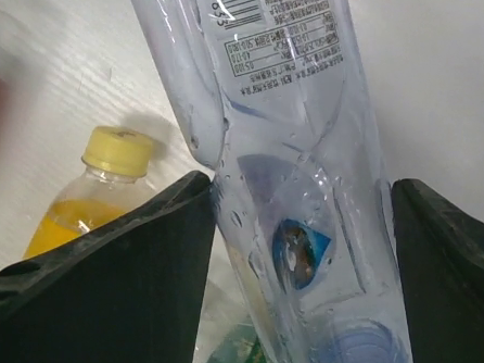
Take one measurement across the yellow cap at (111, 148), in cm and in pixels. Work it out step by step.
True size: about 2.9 cm
Edges: (88, 142), (149, 158)
Size in the image = sqrt((149 - 88)^2 + (158 - 142)^2) = 63 px
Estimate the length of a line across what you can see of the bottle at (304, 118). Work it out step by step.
True size: about 4.7 cm
Edges: (189, 147), (369, 102)
Size in the image = sqrt((369 - 189)^2 + (147 - 102)^2) = 186 px
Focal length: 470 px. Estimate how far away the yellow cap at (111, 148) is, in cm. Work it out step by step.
Depth = focal length * true size / size in the image = 470 * 2.9 / 63 = 21.6 cm
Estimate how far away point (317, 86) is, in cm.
11.3
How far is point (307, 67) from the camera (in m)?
0.111
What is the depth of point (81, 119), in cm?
25.3
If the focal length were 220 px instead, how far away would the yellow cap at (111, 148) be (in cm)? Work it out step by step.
Depth = focal length * true size / size in the image = 220 * 2.9 / 63 = 10.1 cm
